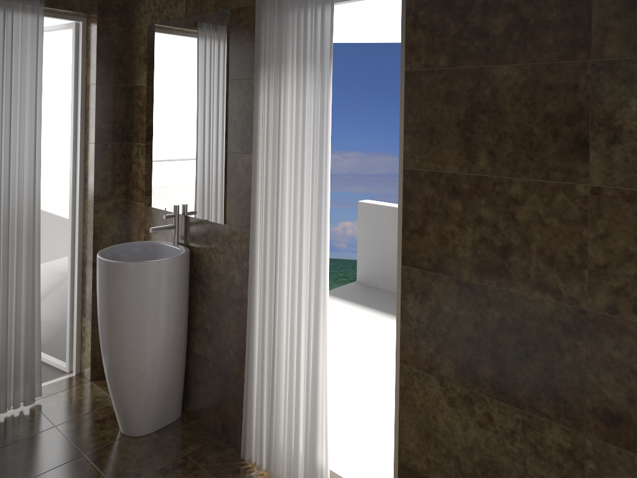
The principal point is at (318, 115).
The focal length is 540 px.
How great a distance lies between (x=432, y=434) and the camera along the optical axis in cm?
187

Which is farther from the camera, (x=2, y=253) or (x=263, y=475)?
(x=2, y=253)

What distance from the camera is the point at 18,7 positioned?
288cm

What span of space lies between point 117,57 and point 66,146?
0.66 metres

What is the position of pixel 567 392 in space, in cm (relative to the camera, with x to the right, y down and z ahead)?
(73, 81, 157)

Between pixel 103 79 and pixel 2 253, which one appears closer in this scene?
pixel 2 253

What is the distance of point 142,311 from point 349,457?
122cm

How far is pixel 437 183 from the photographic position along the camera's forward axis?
1.88 meters

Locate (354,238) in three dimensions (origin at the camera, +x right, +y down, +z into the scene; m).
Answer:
(1.13, 3.82, 16.64)

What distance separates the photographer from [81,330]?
3320 millimetres

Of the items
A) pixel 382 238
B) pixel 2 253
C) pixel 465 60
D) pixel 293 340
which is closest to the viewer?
pixel 465 60

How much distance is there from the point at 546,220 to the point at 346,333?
2828 millimetres

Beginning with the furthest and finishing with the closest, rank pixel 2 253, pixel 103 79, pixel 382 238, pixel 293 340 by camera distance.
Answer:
1. pixel 382 238
2. pixel 103 79
3. pixel 2 253
4. pixel 293 340

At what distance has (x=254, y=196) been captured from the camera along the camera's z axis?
2465 mm

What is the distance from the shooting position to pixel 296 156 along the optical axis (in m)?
2.30

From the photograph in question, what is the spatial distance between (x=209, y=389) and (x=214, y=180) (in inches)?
42.1

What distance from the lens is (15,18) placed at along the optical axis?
2879 millimetres

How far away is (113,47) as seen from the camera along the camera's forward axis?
10.9 ft

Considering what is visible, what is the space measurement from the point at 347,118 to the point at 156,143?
13.7m

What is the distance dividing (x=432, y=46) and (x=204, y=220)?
1544mm

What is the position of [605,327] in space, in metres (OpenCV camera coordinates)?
(0.80, 0.59, 1.51)

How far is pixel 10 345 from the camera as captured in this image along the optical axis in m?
2.87

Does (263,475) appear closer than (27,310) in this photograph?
Yes
